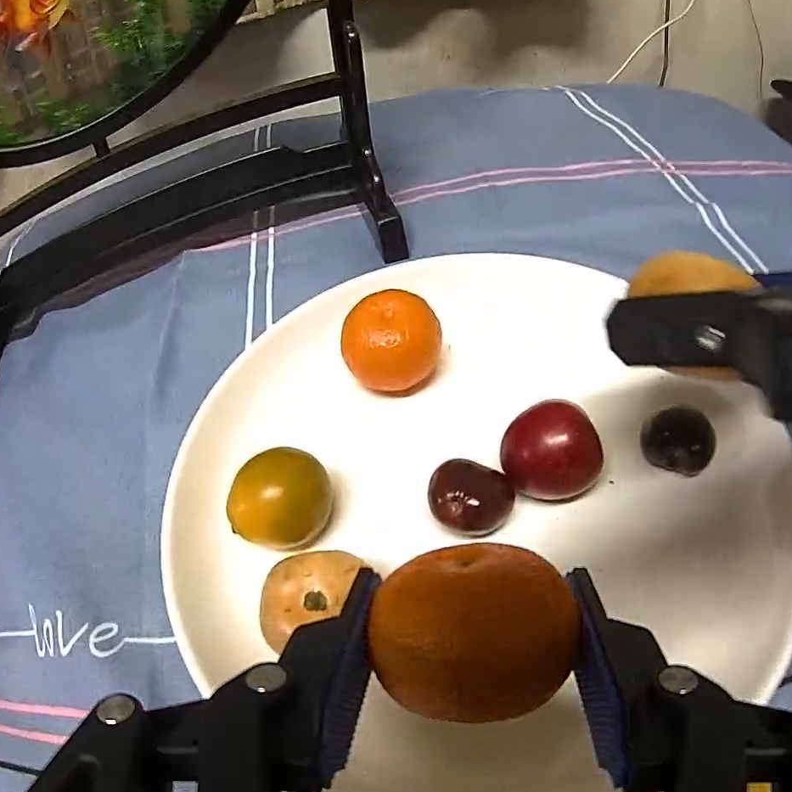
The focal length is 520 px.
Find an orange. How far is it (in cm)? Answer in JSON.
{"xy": [392, 331], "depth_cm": 21.7}
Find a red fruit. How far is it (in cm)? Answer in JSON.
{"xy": [553, 446], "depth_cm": 18.6}
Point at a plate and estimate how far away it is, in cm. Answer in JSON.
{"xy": [708, 561], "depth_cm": 19.1}
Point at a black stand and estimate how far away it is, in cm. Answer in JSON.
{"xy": [213, 201], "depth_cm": 30.1}
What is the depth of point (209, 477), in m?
0.197
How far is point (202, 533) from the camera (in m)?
0.184
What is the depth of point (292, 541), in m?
0.183
